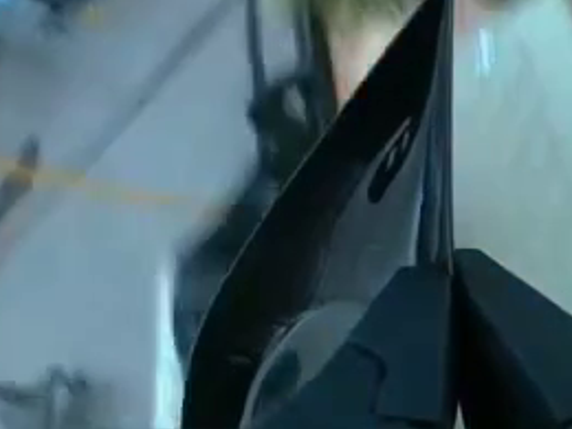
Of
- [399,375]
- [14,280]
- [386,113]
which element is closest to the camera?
[399,375]

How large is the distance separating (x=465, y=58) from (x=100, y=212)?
302.9 cm

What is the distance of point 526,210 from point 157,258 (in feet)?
8.07

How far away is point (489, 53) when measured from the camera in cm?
20.8

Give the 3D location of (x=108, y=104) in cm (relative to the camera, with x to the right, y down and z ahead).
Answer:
(-82.0, -52.4, 343.8)

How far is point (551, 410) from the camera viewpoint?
6.0cm

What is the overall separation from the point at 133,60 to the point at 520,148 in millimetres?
3321

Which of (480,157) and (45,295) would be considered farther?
(45,295)

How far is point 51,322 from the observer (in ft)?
10.59

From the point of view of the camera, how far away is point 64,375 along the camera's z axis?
9.228ft

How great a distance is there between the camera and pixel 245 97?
2.40 meters

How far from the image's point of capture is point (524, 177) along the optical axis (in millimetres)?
187

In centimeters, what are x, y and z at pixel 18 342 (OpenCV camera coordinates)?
(-120.2, 57.0, 347.8)

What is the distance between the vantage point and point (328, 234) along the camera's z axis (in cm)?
13.1

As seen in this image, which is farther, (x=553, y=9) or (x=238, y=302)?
(x=553, y=9)

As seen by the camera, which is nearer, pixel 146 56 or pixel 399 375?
pixel 399 375

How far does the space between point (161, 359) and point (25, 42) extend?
519.5cm

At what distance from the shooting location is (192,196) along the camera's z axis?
8.221ft

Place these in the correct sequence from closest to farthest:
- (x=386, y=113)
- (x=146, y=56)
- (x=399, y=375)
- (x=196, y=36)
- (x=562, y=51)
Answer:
(x=399, y=375)
(x=386, y=113)
(x=562, y=51)
(x=196, y=36)
(x=146, y=56)

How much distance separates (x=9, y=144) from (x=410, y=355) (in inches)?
191.30

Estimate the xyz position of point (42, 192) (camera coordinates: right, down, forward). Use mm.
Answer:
(-1232, -124, 3835)

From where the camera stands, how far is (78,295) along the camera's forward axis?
3.06 meters

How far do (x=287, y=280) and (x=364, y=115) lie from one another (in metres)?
0.03
